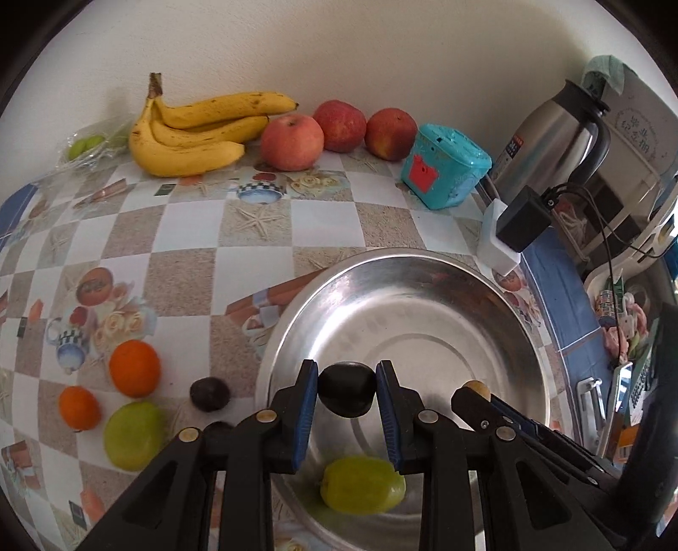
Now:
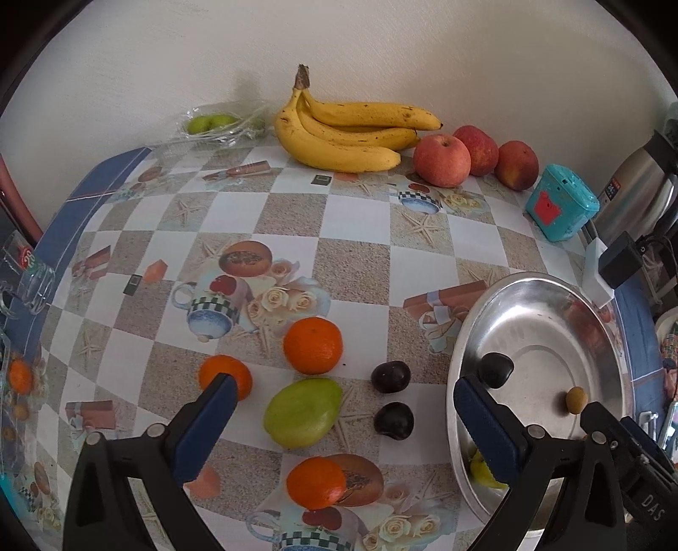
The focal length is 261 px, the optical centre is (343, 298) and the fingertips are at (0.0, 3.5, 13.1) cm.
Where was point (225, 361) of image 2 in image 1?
[71, 392]
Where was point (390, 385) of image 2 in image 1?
[203, 403]
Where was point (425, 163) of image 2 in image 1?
[267, 148]
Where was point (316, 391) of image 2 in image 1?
[134, 414]
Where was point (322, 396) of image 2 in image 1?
[138, 419]
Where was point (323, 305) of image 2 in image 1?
[150, 324]
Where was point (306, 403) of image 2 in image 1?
[123, 427]
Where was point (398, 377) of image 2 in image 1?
[206, 393]
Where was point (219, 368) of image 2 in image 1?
[67, 400]
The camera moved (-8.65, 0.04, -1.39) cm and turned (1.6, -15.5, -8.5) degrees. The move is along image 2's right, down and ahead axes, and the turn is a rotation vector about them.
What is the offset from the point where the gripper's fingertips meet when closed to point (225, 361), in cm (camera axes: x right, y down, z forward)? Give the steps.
In image 1: (71, 392)
Lens distortion: too large to triangulate
Depth by eye ~ 15.5 cm
Right of the camera ~ -7.8 cm
Down from the camera ~ 4.1 cm
Offset = (right, down, depth) - fingertips = (-7.8, 4.1, 15.5) - (0.0, 3.5, 13.1) = (-7.8, 0.6, 2.4) cm
Between the fingers? no
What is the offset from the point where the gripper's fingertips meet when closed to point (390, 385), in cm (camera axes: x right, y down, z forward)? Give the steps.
In image 1: (203, 403)
Lens distortion: too large to triangulate
Depth by eye ~ 16.2 cm
Right of the camera ~ 3.1 cm
Down from the camera ~ 5.6 cm
Offset = (right, down, depth) - fingertips = (3.1, 5.6, 16.2) - (0.0, 3.5, 13.1) = (3.1, 2.1, 3.1) cm
Between the fingers? no
